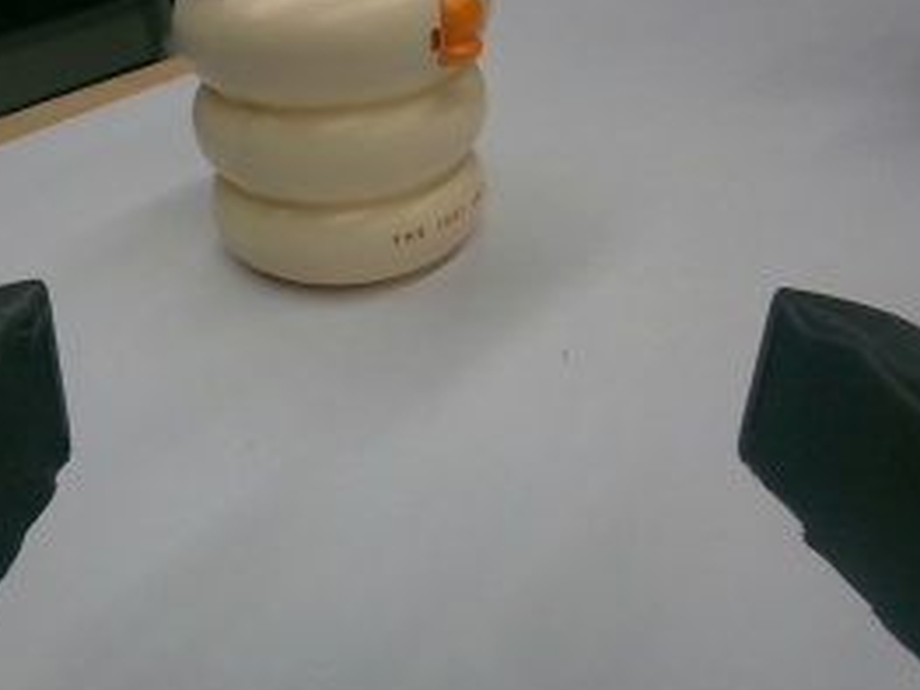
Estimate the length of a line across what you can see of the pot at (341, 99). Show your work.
True size ≈ 9.6 cm
Opposite edges: (194, 108), (484, 108)
Size in pixels = 484 - 194 = 290 px
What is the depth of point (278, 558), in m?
0.18
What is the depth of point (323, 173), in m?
0.24
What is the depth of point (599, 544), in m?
0.18
